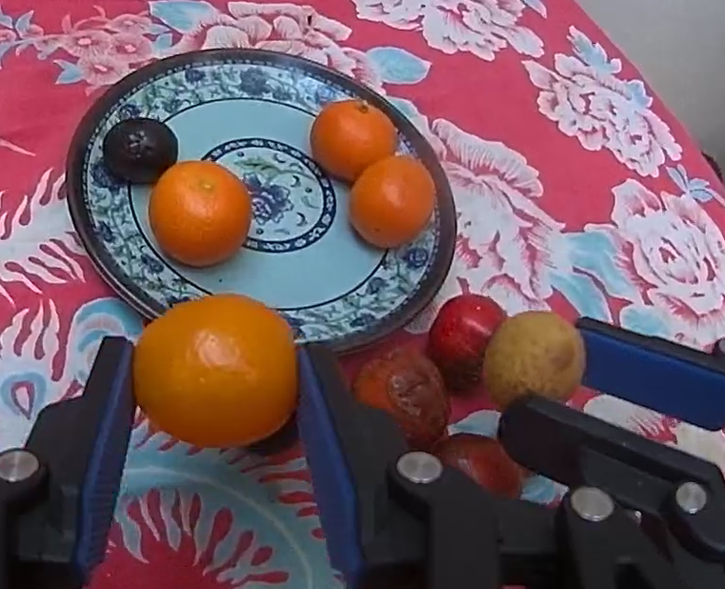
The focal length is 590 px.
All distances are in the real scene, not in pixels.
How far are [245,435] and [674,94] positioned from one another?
30.11 inches

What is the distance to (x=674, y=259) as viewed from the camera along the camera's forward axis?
0.962ft

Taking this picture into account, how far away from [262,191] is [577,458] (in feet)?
0.51

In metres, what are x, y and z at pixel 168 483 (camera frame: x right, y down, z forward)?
(-0.053, 0.056, 0.157)

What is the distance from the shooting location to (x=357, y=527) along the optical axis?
0.08m

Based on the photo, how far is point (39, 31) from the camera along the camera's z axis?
0.23 m

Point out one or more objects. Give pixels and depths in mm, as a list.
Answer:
- orange [213,368]: 109 mm
- plate [412,293]: 209 mm

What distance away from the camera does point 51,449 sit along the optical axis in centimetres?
8.1

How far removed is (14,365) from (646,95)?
44.0cm

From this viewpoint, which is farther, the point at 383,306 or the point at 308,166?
the point at 308,166

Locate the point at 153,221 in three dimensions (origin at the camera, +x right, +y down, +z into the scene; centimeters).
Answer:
(-6.6, -2.3, 17.6)

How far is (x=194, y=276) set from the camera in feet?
0.62

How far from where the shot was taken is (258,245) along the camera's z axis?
0.21m

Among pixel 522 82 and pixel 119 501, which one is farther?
pixel 522 82

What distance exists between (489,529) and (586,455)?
0.05 meters

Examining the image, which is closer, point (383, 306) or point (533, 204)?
point (383, 306)

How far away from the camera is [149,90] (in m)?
0.22

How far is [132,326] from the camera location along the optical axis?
0.18m
